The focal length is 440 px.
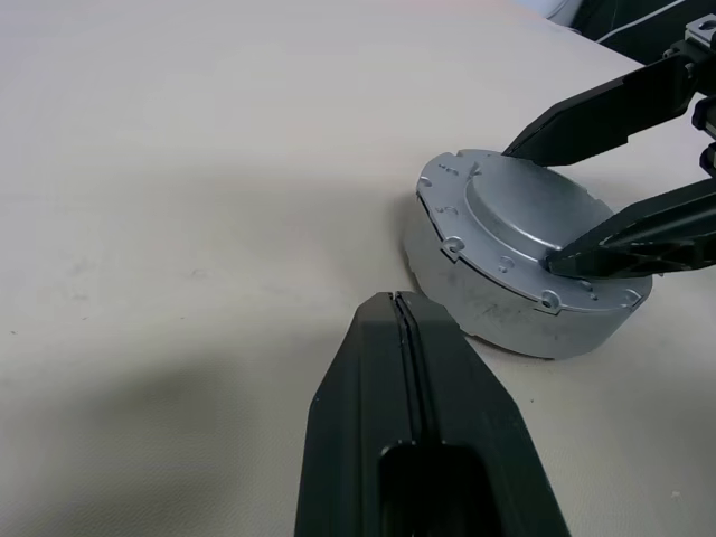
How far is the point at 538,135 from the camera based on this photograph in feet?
0.607

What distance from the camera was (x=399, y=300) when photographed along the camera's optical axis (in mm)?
87

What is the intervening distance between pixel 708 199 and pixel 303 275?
12.5cm

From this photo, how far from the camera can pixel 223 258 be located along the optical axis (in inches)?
6.07

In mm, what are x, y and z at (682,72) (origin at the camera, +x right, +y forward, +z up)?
(124, 166, 76)

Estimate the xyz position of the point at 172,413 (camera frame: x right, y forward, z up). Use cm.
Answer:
(-4.8, 11.4, -3.7)

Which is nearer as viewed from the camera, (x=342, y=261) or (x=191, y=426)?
(x=191, y=426)

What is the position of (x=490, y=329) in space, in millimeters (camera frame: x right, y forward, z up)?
(45, 149, -20)

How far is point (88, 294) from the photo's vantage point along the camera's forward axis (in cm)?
13.2

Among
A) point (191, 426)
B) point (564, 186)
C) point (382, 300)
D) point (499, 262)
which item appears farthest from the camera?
point (564, 186)

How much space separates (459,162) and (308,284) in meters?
0.081

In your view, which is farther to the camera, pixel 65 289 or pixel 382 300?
pixel 65 289

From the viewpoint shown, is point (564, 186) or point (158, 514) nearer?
point (158, 514)

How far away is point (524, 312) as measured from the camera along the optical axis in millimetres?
139

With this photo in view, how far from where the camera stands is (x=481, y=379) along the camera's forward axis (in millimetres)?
65

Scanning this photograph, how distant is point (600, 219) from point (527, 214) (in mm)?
35

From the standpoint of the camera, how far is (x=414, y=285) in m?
0.169

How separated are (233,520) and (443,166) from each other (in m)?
0.140

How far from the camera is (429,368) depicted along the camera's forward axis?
0.065 m

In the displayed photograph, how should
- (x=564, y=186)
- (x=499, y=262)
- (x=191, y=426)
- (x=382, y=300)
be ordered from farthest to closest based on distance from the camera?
1. (x=564, y=186)
2. (x=499, y=262)
3. (x=191, y=426)
4. (x=382, y=300)

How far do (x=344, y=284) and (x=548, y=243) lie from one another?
0.235 ft

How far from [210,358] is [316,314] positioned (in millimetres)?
37

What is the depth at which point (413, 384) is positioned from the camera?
64 mm
